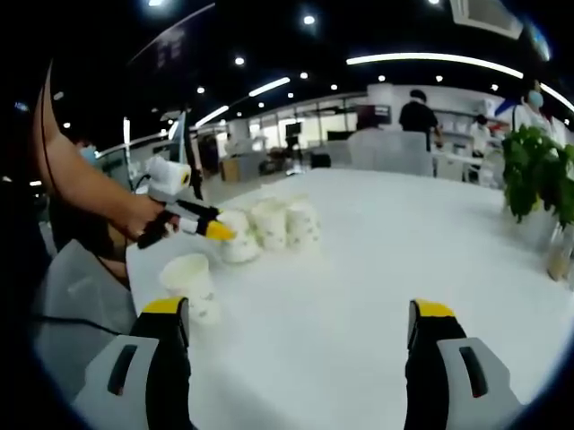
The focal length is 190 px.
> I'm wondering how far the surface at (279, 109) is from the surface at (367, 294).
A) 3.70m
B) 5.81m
B
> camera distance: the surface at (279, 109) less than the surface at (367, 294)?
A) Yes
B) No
B
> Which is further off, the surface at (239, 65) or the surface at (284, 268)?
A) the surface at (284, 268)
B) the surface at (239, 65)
B
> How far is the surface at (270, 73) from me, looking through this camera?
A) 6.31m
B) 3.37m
B
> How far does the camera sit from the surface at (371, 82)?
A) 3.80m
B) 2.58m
A
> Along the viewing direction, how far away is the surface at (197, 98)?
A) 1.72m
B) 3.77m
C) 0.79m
B
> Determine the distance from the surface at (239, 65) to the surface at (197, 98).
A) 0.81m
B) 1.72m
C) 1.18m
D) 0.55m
B
